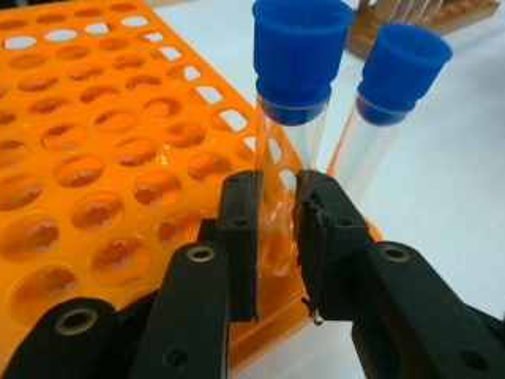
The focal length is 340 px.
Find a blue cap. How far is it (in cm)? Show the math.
Pixel: (289, 54)
Edges: (254, 62), (338, 62)
Size in the image = 338 - 254 = 84 px
Real size ≈ 1.3 cm
Distance = focal length × real size / size in the image = 340 × 1.3 / 84 = 5.3 cm
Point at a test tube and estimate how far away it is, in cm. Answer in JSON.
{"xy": [411, 54], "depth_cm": 7.3}
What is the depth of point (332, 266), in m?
0.074
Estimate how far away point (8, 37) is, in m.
0.194
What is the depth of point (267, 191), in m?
0.080
